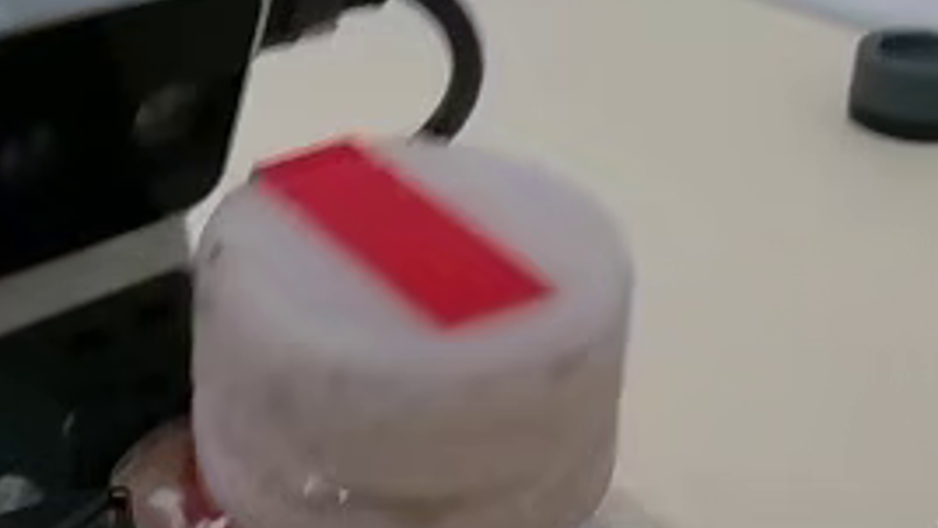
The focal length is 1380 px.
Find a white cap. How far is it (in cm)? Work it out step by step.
Pixel: (400, 435)
Endpoints: (198, 359), (621, 373)
Span in pixels = sqrt((621 - 198)**2 + (373 - 359)**2) = 423 px
True span ~ 3.6 cm
Depth = focal length * true span / span in pixels = 1380 * 3.6 / 423 = 11.7 cm
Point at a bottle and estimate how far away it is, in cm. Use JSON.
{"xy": [386, 519], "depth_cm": 11.3}
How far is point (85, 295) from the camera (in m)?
0.191
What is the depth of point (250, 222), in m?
0.121
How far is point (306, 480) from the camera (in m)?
0.113
